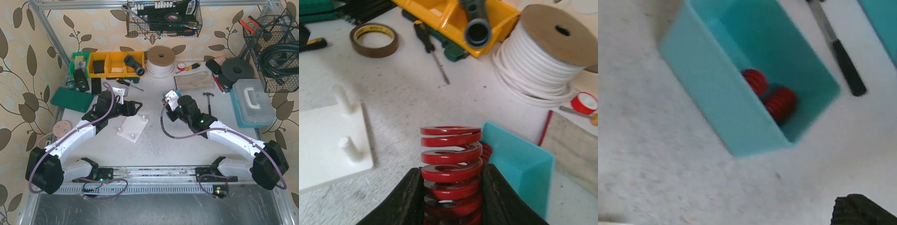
<question>Hey, which is nearer the camera, the spot at pixel (772, 89) or the teal bin near (714, 58)?</question>
<answer>The teal bin near (714, 58).</answer>
<question>What's the depth to the small hammer near (832, 39)?</question>
<answer>51.8 centimetres.</answer>
<question>I'm wondering how far the small hammer near (832, 39) is from the teal bin near (714, 58).</question>
<answer>27.5 centimetres.</answer>
<question>Say the depth of the spot at pixel (717, 96).</question>
<answer>31.1 centimetres.</answer>
<question>What distance is the spot at pixel (758, 88) from the camera at?</question>
<answer>36.0 centimetres.</answer>
<question>How far is the spot at pixel (652, 75) from where the picture was taken?</question>
<answer>31.8 centimetres.</answer>
